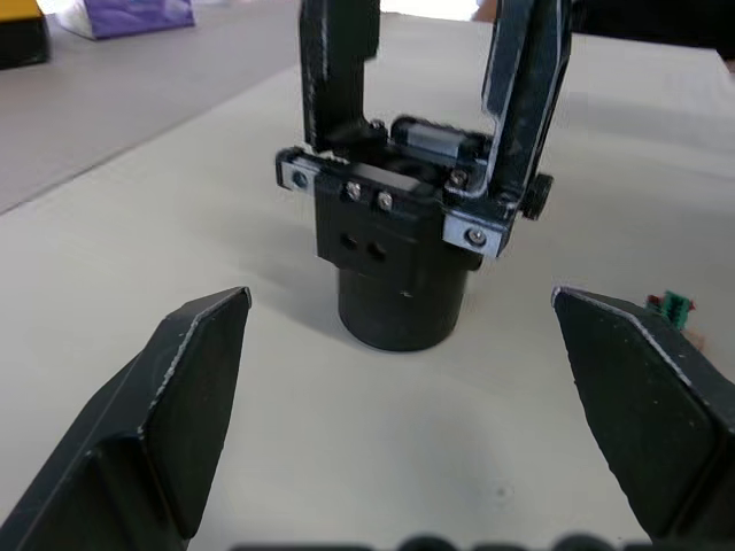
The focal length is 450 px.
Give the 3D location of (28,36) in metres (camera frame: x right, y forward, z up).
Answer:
(-0.289, 0.380, 0.203)

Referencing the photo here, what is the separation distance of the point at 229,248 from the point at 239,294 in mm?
117

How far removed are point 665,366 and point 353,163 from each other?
0.320 feet

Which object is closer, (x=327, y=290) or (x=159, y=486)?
(x=159, y=486)

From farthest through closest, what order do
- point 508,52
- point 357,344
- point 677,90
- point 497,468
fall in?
point 677,90 → point 357,344 → point 497,468 → point 508,52

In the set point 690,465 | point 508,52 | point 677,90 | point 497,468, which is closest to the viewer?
point 690,465

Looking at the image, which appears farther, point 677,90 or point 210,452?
point 677,90

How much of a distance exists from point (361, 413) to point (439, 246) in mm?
58

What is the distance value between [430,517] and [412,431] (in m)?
0.026

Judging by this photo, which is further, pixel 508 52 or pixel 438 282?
pixel 438 282

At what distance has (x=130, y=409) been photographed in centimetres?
6.1

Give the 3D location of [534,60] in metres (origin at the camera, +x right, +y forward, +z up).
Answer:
(0.037, 0.101, 0.048)

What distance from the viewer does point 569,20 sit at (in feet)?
0.313

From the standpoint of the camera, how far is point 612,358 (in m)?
0.079

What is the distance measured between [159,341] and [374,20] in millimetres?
111

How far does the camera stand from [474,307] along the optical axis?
0.594ft

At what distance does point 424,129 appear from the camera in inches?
5.92

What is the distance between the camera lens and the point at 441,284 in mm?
144

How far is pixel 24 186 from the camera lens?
0.813 feet

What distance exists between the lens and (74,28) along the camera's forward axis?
49.4 cm

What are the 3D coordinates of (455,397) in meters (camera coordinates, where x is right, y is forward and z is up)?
(0.028, 0.148, -0.040)

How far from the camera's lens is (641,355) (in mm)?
71

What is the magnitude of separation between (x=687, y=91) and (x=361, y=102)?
1.286 ft
